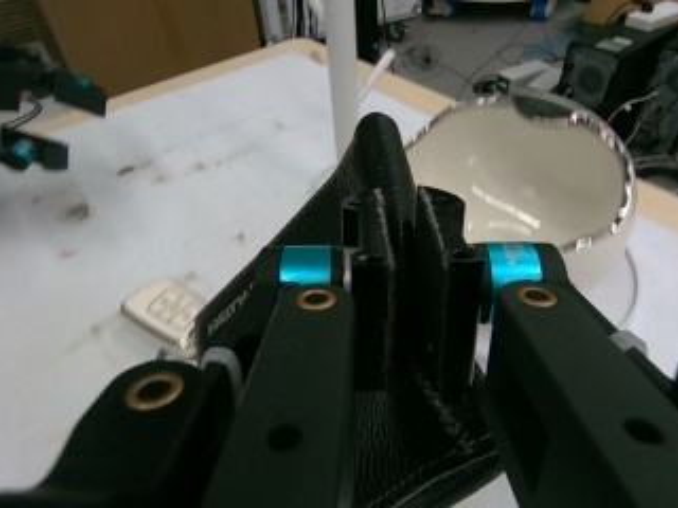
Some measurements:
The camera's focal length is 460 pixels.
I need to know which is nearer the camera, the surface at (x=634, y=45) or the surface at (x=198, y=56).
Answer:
the surface at (x=634, y=45)
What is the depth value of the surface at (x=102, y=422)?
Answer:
~0.06 meters
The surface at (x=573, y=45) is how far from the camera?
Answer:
~1.35 meters
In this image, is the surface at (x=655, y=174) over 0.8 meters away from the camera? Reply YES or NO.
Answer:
YES
